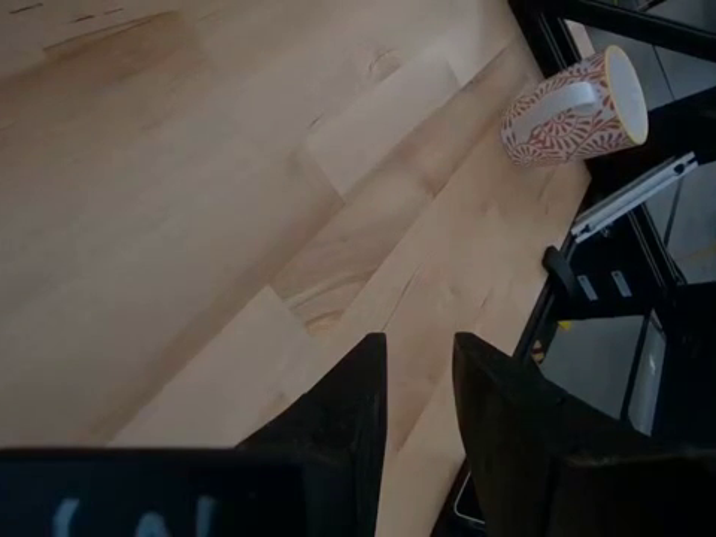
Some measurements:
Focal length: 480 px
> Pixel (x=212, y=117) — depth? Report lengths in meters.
around 0.262 m
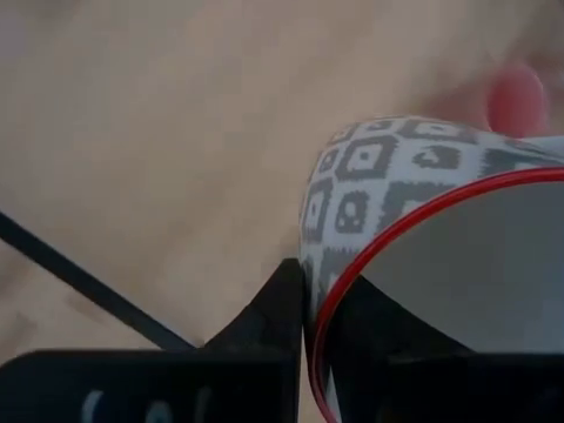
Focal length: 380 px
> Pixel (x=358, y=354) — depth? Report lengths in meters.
around 0.070 m
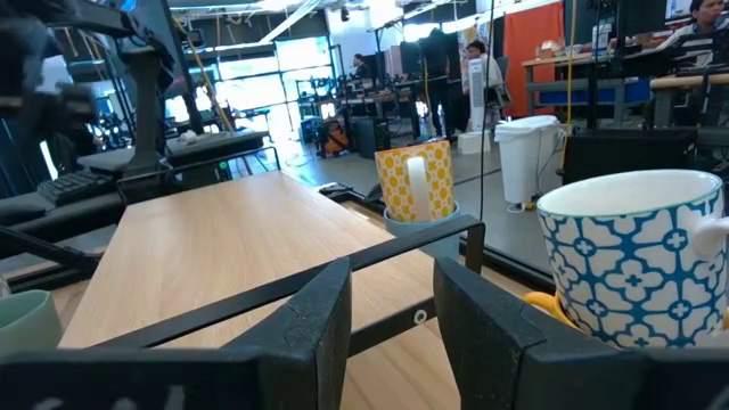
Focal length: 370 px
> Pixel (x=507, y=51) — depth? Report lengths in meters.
around 4.703 m
